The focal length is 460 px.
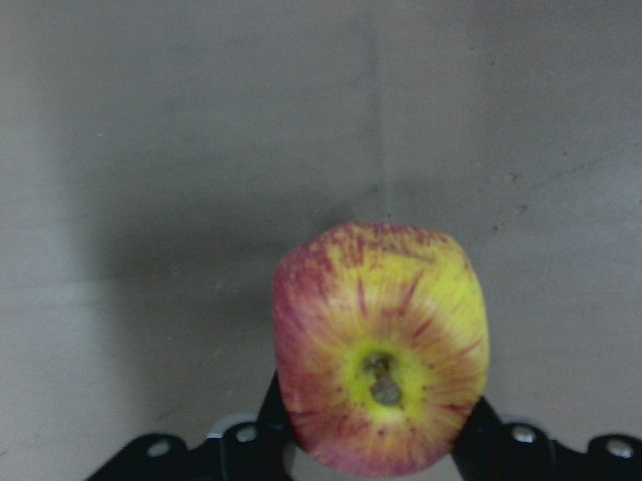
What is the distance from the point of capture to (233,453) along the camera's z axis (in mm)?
106

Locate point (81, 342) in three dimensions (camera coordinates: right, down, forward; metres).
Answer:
(-0.091, 0.039, 0.174)

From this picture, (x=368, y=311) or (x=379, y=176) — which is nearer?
(x=368, y=311)

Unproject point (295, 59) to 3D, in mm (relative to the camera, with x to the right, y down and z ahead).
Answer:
(-10, -61, 156)

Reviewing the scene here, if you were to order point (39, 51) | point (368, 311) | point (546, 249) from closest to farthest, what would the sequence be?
point (368, 311)
point (39, 51)
point (546, 249)

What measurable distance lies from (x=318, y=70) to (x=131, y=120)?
0.066 m

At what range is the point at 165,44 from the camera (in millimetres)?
153

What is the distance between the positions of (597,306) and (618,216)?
0.115 ft

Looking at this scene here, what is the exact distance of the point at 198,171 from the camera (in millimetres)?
162

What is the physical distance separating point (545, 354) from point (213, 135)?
0.495 feet

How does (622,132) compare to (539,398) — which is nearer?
(622,132)

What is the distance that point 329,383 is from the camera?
0.358 ft

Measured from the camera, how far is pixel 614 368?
0.608ft

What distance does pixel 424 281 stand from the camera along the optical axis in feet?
0.356

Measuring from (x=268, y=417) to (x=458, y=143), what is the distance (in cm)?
11.0

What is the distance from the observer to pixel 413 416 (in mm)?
113

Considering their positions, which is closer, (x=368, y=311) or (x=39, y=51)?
(x=368, y=311)

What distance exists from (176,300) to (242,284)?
2.5 cm

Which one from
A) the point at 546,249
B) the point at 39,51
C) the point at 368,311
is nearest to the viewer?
the point at 368,311

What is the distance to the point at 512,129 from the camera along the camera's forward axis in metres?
0.164

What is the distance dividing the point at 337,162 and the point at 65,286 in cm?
10.8

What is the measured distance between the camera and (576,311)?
0.179 metres

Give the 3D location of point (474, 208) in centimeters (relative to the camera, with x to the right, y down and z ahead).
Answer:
(5.4, -1.1, 16.9)
